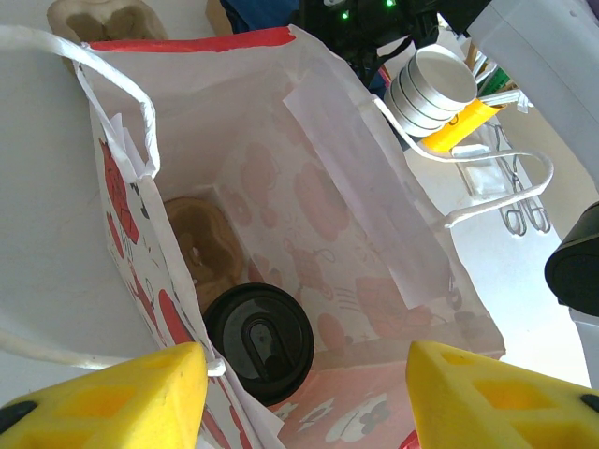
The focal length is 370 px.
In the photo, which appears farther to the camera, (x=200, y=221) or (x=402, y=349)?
(x=200, y=221)

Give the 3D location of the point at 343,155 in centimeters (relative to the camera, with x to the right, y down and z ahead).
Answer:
(2.6, -4.1, 22.1)

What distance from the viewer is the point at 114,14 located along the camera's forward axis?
1.320ft

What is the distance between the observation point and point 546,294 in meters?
0.584

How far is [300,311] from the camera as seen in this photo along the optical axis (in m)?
0.295

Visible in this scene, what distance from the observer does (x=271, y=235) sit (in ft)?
1.073

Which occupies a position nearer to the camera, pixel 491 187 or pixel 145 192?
pixel 145 192

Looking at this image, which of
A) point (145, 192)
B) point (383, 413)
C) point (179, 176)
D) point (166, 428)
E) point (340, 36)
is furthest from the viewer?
point (340, 36)

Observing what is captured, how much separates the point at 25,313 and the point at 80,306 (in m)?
0.041

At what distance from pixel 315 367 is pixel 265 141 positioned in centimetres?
20.0

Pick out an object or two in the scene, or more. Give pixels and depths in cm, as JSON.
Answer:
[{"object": "takeout coffee", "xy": [259, 343], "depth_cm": 27.3}, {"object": "paper bag", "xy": [356, 235], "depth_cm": 23.8}]

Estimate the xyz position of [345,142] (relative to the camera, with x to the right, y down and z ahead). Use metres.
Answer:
(0.027, -0.048, 0.217)

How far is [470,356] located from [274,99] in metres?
0.209

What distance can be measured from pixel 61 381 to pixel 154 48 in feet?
0.959

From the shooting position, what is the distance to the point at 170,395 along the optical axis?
0.072m

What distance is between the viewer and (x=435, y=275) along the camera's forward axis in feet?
0.644

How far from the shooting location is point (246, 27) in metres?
0.460

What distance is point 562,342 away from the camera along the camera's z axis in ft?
1.823
